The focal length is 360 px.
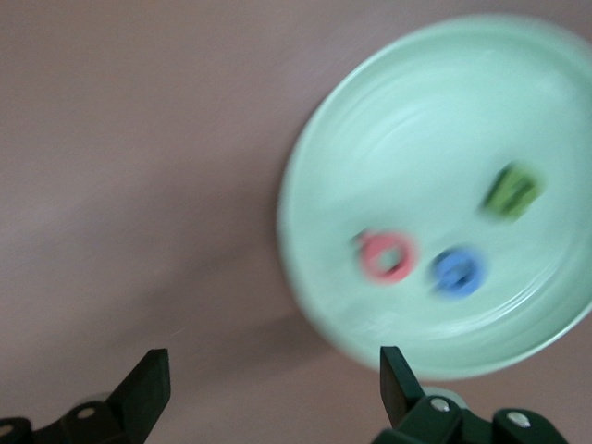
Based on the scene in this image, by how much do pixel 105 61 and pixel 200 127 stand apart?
0.062 m

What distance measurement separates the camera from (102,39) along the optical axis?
0.638 feet

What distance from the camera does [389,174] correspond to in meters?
0.212

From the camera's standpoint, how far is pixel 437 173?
8.38 inches

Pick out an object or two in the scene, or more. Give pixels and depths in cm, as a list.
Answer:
- red-pink letter (388, 256): 22.0 cm
- green letter (511, 191): 21.3 cm
- blue letter (458, 270): 22.2 cm

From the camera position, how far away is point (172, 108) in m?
0.204

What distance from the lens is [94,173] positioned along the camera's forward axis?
0.211 meters

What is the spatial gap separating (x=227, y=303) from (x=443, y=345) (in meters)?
0.141

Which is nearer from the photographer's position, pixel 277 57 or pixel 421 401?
pixel 421 401

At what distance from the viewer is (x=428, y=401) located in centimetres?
10.5

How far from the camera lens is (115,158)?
0.209m

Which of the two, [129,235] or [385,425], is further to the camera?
[385,425]

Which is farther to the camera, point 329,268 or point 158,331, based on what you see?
point 158,331

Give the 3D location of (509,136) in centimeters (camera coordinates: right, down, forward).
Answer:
(12.4, -5.1, 20.8)

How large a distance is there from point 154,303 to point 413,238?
0.556 feet

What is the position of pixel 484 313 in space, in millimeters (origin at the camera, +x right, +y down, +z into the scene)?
(120, 58, 229)

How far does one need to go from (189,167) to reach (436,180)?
147mm

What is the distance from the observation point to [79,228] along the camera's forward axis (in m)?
0.218
